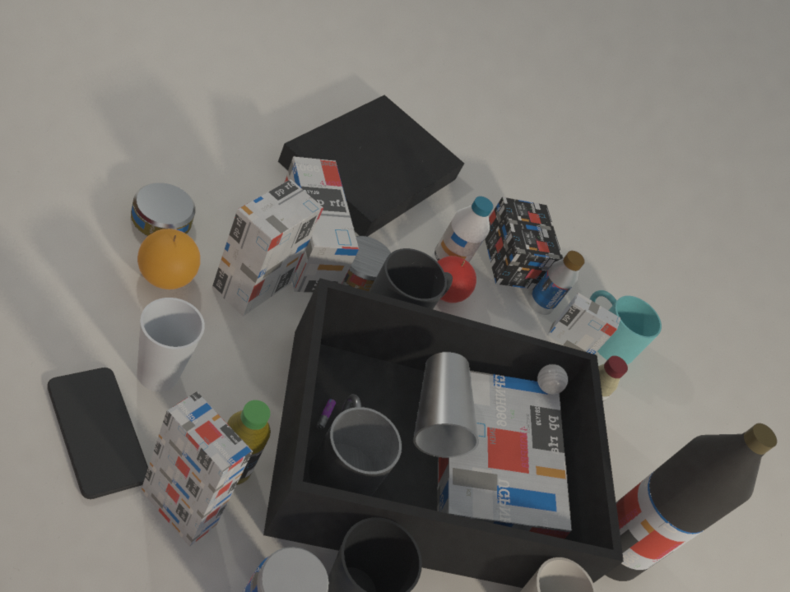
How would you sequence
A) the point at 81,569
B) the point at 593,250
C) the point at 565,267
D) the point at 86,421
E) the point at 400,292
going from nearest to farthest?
1. the point at 81,569
2. the point at 86,421
3. the point at 400,292
4. the point at 565,267
5. the point at 593,250

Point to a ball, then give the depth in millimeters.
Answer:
(552, 379), 1167 millimeters

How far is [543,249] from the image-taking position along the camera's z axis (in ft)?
4.544

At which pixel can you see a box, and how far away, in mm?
(583, 325), 1343 mm

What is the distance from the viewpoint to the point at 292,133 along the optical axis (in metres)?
1.465

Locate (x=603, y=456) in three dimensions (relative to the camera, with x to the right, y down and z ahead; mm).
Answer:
(262, 202, 1112)

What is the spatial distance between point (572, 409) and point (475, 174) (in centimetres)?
52.1

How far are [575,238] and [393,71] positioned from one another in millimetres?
472

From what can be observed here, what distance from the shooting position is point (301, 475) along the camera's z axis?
3.101 feet

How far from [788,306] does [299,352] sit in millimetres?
1016

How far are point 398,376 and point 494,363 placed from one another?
0.135 metres

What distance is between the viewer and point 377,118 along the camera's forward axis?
59.07 inches

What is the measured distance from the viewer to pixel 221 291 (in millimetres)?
1199

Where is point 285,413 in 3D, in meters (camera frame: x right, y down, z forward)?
(-0.135, 0.146, 1.098)

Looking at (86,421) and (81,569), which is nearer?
(81,569)

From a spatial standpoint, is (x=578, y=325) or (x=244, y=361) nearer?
(x=244, y=361)

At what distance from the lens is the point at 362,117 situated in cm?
148.7

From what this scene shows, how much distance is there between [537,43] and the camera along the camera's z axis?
1936mm

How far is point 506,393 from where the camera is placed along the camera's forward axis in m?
1.181
